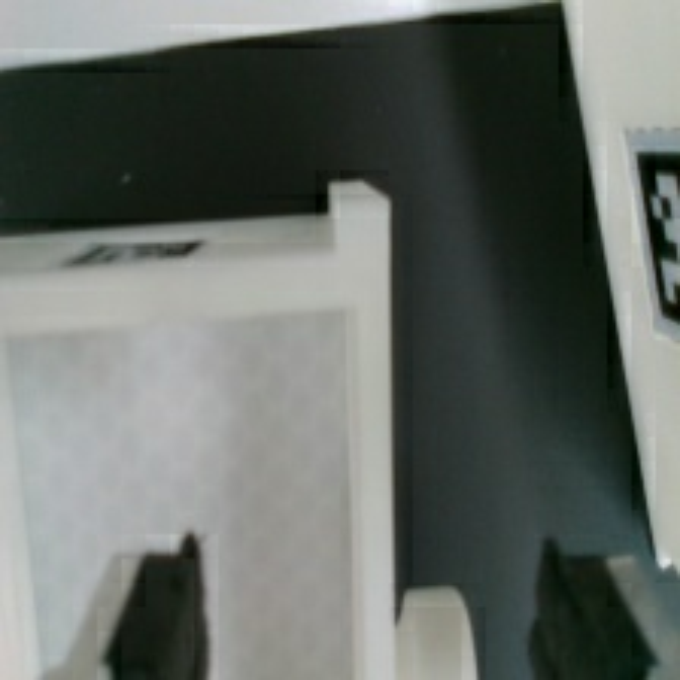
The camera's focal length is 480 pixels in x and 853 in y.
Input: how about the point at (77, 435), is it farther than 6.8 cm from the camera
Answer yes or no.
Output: yes
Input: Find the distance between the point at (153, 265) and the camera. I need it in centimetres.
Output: Roughly 7.0 cm.
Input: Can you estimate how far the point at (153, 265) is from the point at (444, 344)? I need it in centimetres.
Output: It comes to 7.0 cm.
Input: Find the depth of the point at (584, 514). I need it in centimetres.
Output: Looks like 12.3 cm.
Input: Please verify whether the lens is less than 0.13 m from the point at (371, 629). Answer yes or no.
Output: yes
